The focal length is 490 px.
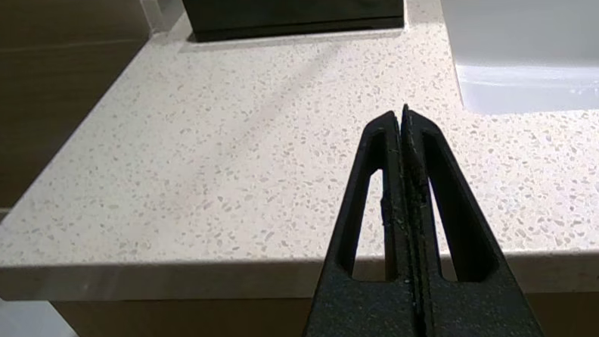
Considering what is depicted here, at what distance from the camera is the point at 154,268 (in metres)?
0.309

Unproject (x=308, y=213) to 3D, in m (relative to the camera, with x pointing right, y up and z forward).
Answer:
(0.006, -0.028, 0.310)

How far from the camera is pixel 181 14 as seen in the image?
22.32 inches

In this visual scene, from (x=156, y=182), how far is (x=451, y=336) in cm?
31.3

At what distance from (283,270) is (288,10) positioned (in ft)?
0.917

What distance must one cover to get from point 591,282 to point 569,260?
25mm

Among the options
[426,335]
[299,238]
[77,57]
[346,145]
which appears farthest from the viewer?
[77,57]

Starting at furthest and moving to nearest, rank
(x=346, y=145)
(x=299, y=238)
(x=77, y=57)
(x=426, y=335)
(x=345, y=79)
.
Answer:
(x=77, y=57) → (x=345, y=79) → (x=346, y=145) → (x=299, y=238) → (x=426, y=335)

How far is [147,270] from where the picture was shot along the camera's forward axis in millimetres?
312

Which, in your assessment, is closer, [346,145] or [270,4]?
[346,145]

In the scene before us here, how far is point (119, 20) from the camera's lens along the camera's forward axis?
537 mm

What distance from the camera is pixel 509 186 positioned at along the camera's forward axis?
0.961 feet

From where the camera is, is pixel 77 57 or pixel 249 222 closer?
pixel 249 222

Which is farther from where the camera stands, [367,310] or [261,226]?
[261,226]

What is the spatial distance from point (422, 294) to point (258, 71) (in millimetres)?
388

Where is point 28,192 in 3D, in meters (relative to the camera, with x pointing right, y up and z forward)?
(-0.193, -0.017, 0.380)

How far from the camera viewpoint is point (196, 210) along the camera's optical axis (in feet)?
1.086

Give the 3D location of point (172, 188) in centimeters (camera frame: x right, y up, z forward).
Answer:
(-8.5, -1.4, 35.1)

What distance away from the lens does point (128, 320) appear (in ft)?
1.238

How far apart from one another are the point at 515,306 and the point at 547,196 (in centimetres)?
23.4

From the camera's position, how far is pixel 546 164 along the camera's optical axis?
30.0cm

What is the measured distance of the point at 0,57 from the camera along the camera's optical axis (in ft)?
1.949

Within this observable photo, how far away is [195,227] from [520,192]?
203mm
